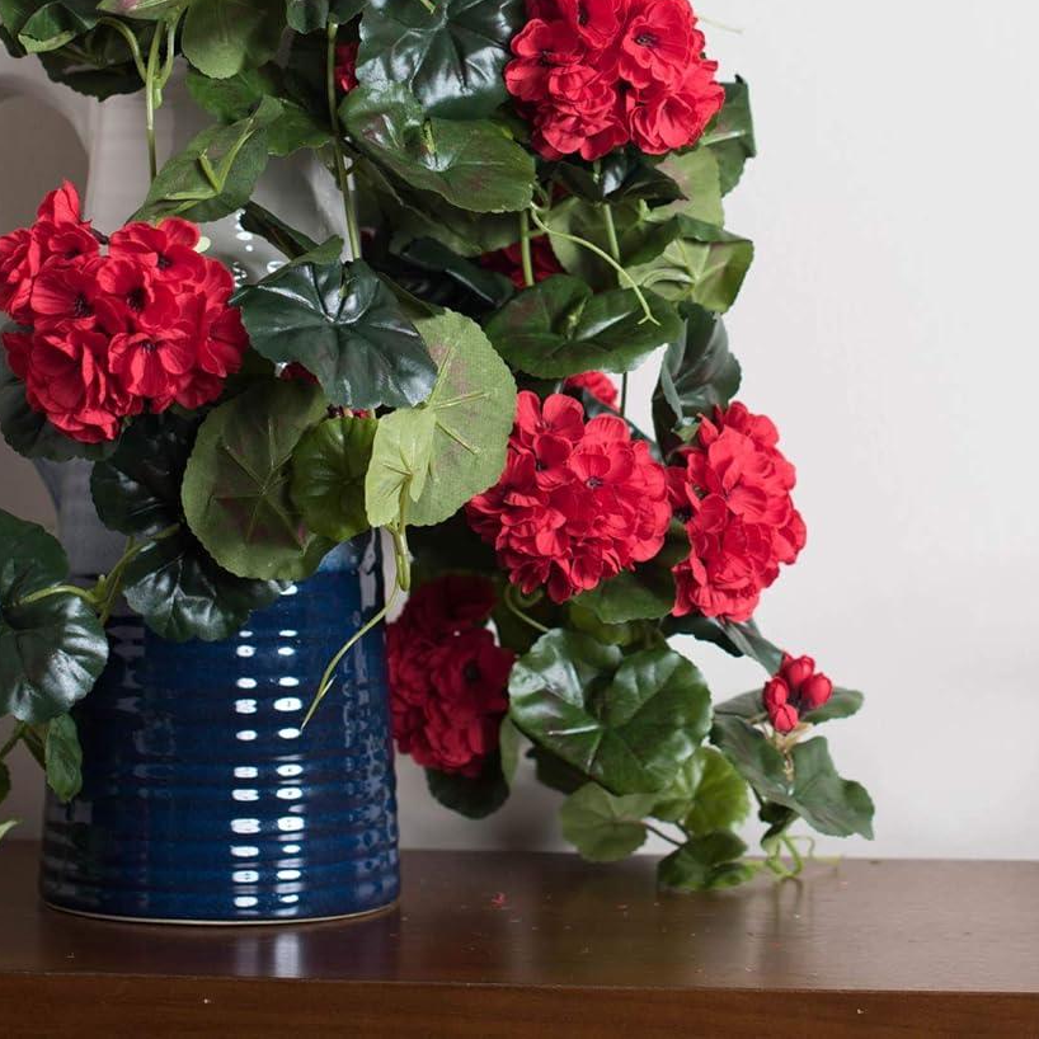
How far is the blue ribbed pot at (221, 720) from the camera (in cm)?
185.3
